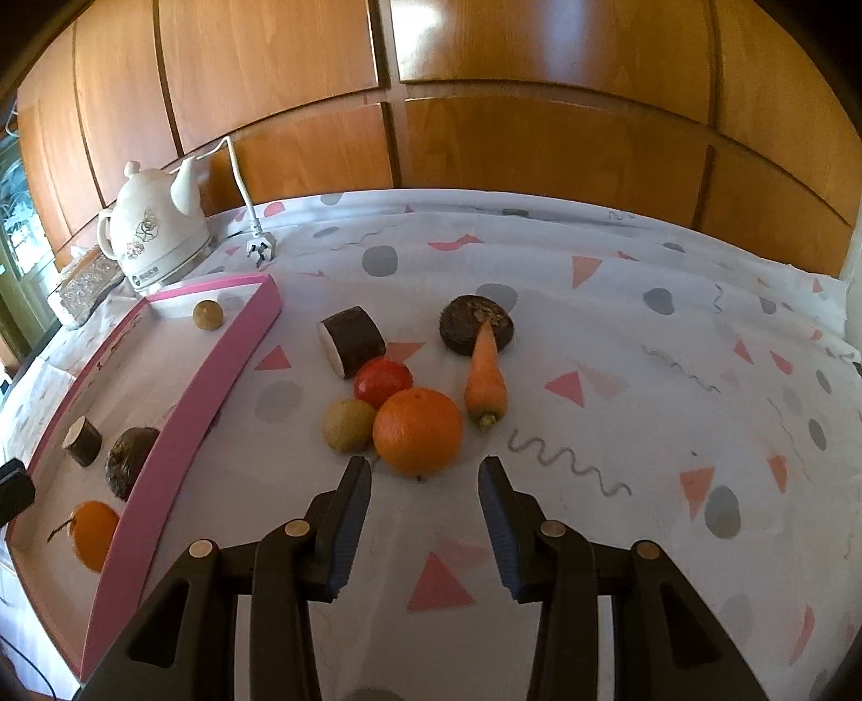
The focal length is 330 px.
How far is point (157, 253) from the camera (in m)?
0.306
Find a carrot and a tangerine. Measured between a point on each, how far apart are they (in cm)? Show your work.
Carrot: at (486, 400), depth: about 15.7 cm
Tangerine: at (417, 432), depth: about 13.1 cm
Difference across the image: about 3.4 cm
Depth difference = 15.7 - 13.1 = 2.6 cm
Straight-line distance = sqrt(difference across the image^2 + depth difference^2) = sqrt(3.4^2 + 2.6^2) = 4.3 cm
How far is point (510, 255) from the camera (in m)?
0.237
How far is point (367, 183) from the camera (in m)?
0.370
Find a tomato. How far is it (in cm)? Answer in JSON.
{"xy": [378, 378], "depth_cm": 16.4}
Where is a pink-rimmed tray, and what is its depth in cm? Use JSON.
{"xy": [166, 373], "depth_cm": 20.3}
